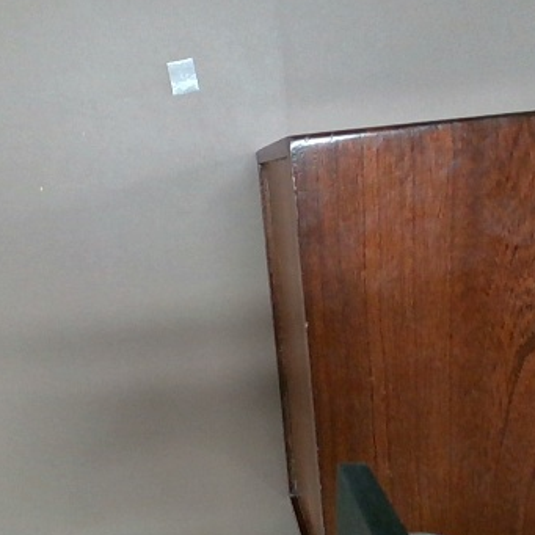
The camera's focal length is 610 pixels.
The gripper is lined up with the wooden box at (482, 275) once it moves 18.2 centimeters to the right and 2.9 centimeters up.
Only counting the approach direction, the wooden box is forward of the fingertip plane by 20.3 centimeters.
